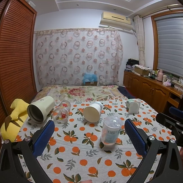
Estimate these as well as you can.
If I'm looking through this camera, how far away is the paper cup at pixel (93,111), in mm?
321 millimeters.
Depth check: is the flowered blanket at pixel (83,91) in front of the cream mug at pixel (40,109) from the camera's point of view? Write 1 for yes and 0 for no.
0
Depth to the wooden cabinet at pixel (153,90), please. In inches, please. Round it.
51 inches.
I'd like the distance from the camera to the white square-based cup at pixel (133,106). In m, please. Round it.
0.38 meters.
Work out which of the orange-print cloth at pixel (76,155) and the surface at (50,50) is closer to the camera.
The orange-print cloth at pixel (76,155).
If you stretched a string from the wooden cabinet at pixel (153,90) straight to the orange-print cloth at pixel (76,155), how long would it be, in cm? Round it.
162 centimeters.
